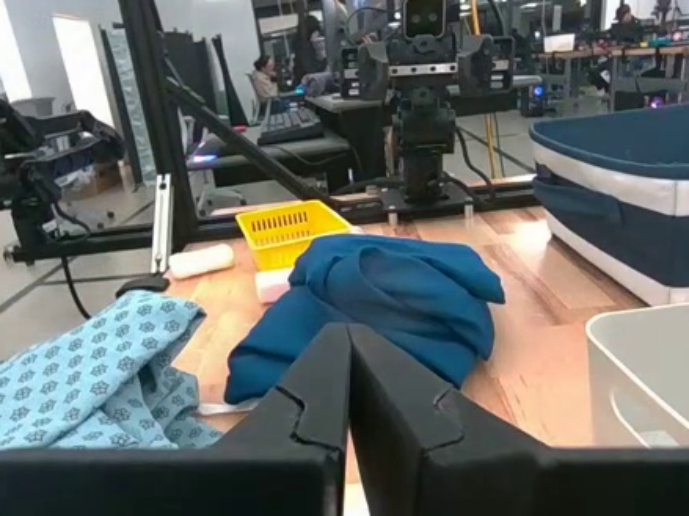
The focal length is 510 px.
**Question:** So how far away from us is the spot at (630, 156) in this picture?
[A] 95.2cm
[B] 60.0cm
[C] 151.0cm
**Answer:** B

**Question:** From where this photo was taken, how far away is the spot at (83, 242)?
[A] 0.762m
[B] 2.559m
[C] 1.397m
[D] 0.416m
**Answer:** A

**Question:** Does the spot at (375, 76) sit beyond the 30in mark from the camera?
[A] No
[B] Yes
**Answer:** A

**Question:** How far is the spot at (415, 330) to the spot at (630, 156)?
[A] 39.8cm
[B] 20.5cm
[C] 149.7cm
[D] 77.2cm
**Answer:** A

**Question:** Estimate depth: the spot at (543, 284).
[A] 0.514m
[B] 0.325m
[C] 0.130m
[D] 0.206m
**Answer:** A

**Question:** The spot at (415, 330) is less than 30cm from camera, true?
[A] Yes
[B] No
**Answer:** B

